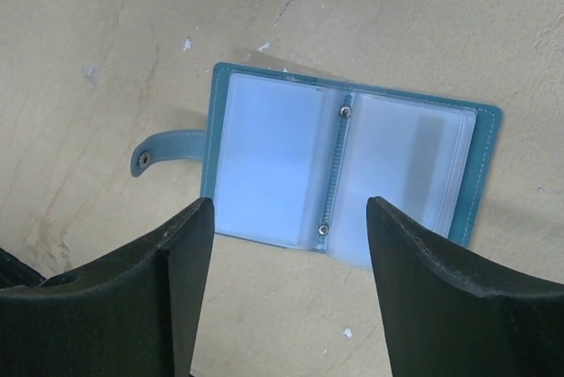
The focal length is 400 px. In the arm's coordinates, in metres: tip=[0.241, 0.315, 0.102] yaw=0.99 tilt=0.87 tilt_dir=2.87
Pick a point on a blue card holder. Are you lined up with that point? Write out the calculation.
Blue card holder: pixel (311, 144)
Where the gripper would land, going straight down: (337, 180)
Offset right in the picture ≈ -0.015 m
Offset up in the picture ≈ 0.020 m
Picture right, in the arm's axes = (cos(yaw), sin(yaw)) = (cos(0.99), sin(0.99)) = (0.549, 0.836)
Picture up, in the arm's axes = (-sin(yaw), cos(yaw)) = (-0.836, 0.549)
Move = offset right × picture right + offset up × picture up = -0.015 × (0.549, 0.836) + 0.020 × (-0.836, 0.549) = (-0.025, -0.002) m
Target = tip + move = (0.241, 0.315) + (-0.025, -0.002) = (0.216, 0.313) m
Length of the move = √((-0.025)² + (-0.002)²) = 0.025 m
Lined up (within 0.02 m)? 0.025 ≥ 0.02, so no
